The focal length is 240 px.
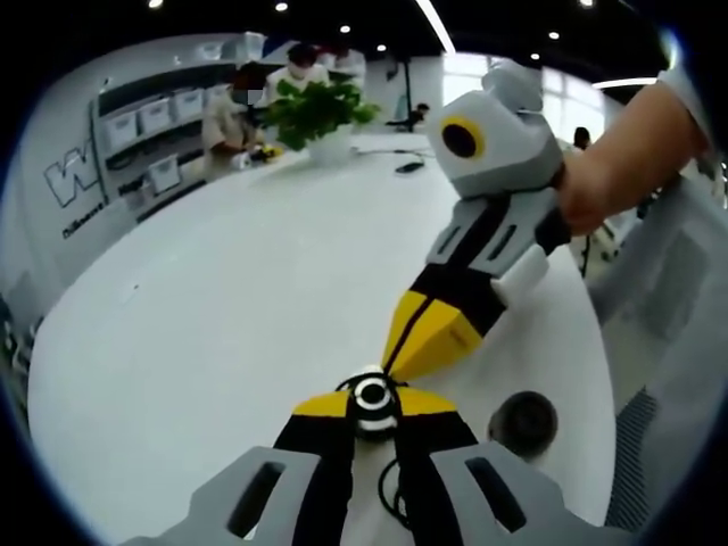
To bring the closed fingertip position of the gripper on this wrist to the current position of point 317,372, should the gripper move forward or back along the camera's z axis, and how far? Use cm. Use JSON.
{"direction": "forward", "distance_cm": 4.0}

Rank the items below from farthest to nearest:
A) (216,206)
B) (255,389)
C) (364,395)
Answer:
(216,206) → (255,389) → (364,395)

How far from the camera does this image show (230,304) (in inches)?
8.44

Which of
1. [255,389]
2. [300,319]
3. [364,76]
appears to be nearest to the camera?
[255,389]

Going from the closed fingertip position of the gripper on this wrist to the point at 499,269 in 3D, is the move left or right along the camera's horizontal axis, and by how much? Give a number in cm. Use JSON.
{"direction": "right", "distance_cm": 5.5}

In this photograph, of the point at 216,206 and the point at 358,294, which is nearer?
the point at 358,294

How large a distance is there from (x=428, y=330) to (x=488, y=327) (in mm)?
30

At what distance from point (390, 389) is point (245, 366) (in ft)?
0.37

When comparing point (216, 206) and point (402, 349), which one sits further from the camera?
point (216, 206)

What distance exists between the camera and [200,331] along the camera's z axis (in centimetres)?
18.6

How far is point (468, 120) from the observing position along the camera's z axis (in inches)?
4.07

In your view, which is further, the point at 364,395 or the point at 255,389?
the point at 255,389

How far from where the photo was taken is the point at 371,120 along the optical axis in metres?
0.61

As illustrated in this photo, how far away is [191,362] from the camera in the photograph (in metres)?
0.16

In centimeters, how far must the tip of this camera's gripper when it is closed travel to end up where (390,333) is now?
3.4

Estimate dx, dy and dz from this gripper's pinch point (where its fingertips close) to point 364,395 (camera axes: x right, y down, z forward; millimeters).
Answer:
(-6, 4, 6)

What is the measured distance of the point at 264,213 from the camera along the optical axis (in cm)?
40.2

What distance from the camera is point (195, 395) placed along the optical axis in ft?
0.44

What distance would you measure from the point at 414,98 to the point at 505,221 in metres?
4.49

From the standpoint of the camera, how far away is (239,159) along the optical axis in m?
0.87

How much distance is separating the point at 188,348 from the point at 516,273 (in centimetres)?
25.2

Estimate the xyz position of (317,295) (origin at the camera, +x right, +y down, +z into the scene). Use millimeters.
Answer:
(-47, 14, 218)

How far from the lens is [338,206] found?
387mm

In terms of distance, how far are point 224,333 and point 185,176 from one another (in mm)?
2305

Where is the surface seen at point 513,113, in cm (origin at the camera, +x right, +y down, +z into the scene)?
(7.9, -9.2, 9.2)

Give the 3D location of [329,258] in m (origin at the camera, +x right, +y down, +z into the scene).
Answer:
(-0.044, -0.023, 0.264)

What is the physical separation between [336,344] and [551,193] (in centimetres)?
17.1
